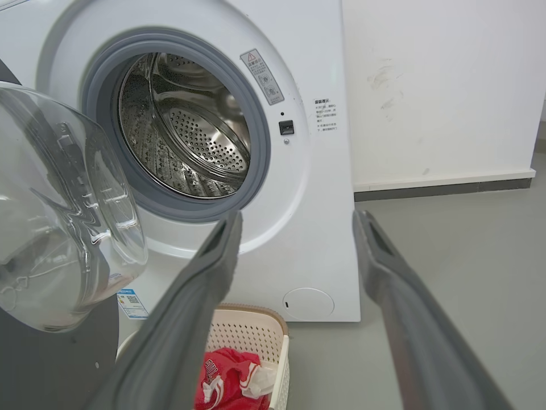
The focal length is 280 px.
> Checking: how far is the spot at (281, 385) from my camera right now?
44.1 cm
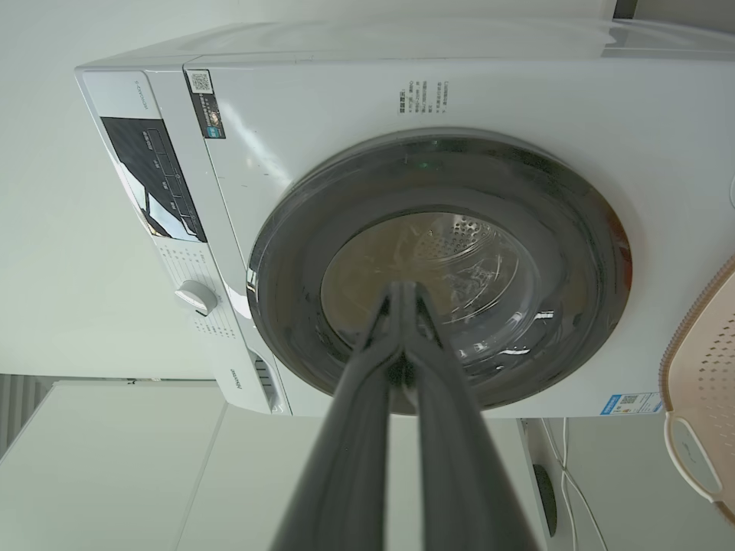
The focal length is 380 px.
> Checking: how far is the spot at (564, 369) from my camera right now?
54.9 cm
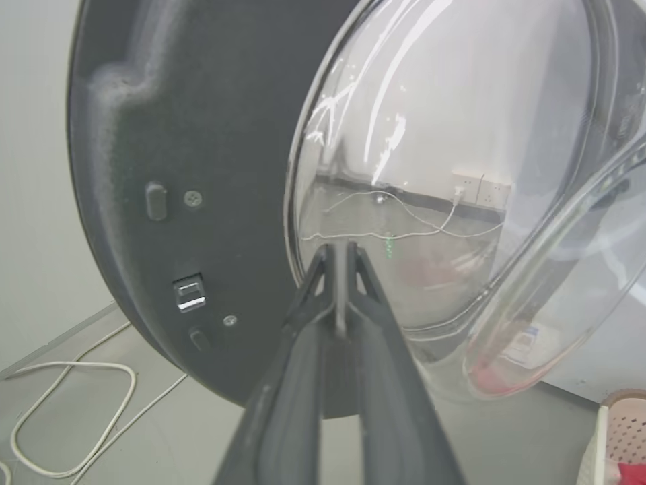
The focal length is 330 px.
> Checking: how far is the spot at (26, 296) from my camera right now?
72.1 cm
